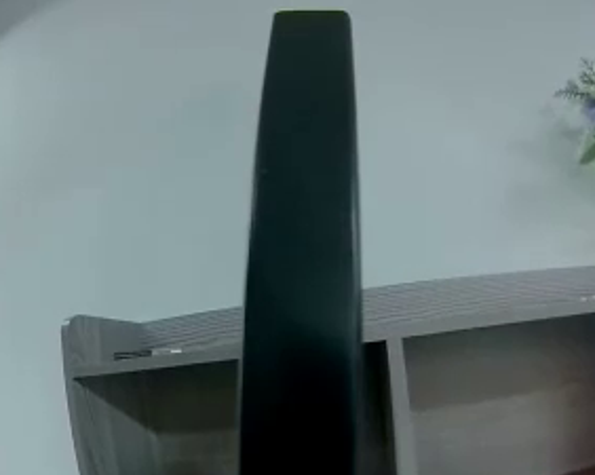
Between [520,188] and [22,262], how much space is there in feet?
2.656

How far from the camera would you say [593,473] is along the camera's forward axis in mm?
224

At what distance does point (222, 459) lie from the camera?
1.064ft

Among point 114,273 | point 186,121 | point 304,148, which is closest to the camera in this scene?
point 304,148

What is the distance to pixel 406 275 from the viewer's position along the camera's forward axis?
1.196ft

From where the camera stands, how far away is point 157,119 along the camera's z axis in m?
0.519

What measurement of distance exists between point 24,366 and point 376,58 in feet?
2.497

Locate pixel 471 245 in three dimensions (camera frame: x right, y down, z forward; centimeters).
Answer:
(21.1, 0.2, 36.5)

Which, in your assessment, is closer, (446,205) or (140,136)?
(446,205)

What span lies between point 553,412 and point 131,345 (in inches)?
21.04

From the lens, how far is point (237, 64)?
52.5cm

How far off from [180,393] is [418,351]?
0.996 ft

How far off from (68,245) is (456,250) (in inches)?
22.81

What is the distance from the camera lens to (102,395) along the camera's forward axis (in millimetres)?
285

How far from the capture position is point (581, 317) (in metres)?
0.312

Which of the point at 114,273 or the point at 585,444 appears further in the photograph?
the point at 114,273

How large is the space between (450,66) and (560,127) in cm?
18.5

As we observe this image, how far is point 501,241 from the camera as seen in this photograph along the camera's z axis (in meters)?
0.361

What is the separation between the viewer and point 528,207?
0.370m

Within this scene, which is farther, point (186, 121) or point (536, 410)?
point (186, 121)

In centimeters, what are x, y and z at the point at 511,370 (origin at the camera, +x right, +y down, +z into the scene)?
(25.5, 14.2, 30.6)

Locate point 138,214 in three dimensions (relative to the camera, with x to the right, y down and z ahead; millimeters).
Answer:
(-234, -43, 462)

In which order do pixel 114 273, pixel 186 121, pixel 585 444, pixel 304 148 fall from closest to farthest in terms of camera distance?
pixel 304 148 → pixel 585 444 → pixel 114 273 → pixel 186 121
